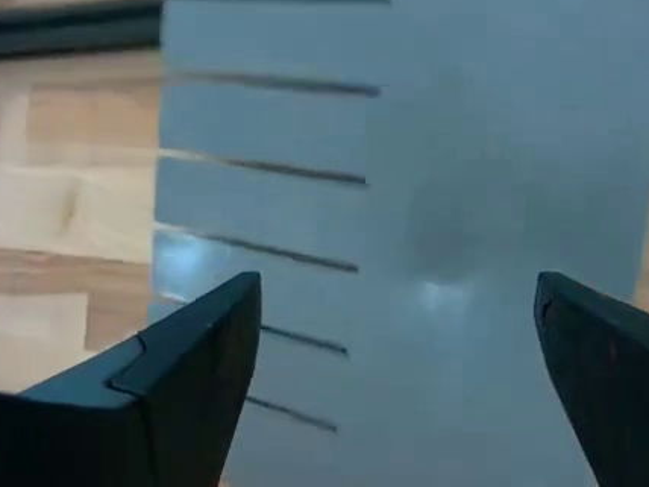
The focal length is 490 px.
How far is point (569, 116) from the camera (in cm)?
15.4
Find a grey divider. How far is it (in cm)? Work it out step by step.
Location: (260, 123)
Opposite edges: (264, 161), (272, 89)
Size in the image = √((272 - 264)² + (161 - 89)²) = 72 px
True size ≈ 2.8 cm
Depth = focal length · true size / size in the image = 490 · 2.8 / 72 = 19.1 cm
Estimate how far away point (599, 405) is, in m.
0.082
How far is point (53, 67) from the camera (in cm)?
26.3
